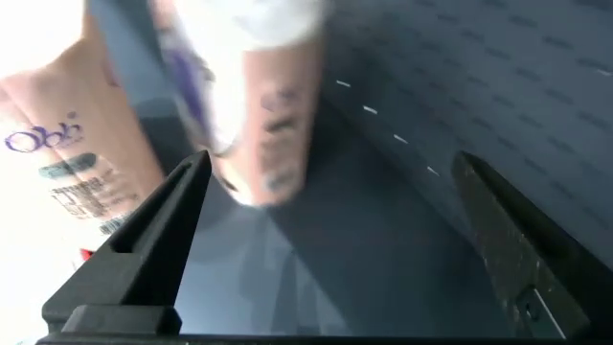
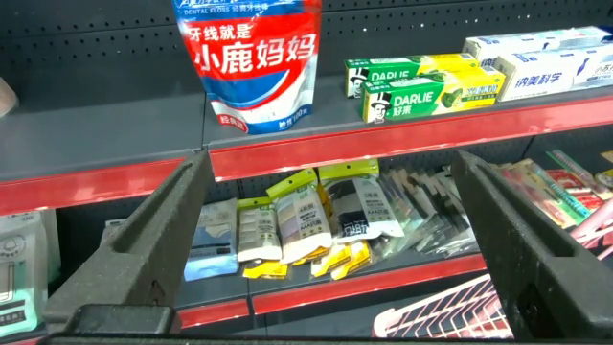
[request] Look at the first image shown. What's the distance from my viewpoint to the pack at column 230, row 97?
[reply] 18.1 cm
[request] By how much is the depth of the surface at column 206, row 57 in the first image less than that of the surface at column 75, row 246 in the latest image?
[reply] 64.7 cm
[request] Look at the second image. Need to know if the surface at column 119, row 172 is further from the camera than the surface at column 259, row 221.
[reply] Nope
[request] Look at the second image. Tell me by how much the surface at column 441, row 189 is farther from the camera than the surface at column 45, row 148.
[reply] 70.3 cm
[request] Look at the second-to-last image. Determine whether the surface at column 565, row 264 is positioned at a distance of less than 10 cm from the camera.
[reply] Yep
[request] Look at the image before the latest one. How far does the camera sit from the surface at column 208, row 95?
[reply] 18.8 cm
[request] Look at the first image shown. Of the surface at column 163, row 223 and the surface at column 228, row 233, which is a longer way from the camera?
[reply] The surface at column 228, row 233
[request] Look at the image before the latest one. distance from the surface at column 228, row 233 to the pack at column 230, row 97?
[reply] 14.1 cm
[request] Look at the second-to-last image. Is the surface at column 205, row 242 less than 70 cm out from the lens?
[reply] Yep
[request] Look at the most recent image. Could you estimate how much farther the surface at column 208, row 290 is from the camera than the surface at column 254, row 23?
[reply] 45.1 cm
